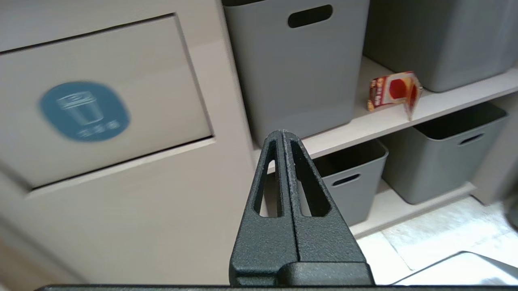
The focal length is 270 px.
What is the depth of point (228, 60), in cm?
37.1
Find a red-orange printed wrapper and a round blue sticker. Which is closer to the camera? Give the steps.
Red-orange printed wrapper: pixel (396, 88), depth ≈ 62.2 cm
Round blue sticker: pixel (81, 106), depth ≈ 35.2 cm
Comparison: 35.2 < 62.2
Closer to the camera: round blue sticker
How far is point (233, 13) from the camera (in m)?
0.390
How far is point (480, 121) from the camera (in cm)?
78.7
